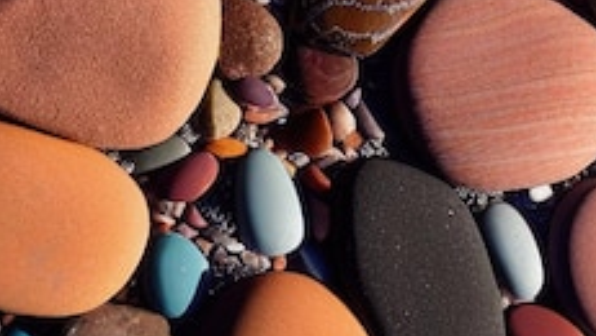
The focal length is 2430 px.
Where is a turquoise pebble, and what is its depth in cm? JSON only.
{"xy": [269, 205], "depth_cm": 48.0}
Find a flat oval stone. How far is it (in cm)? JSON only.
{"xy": [76, 19], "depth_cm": 46.5}
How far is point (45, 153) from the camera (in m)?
0.47
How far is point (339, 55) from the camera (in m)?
0.48
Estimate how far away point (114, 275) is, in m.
0.47
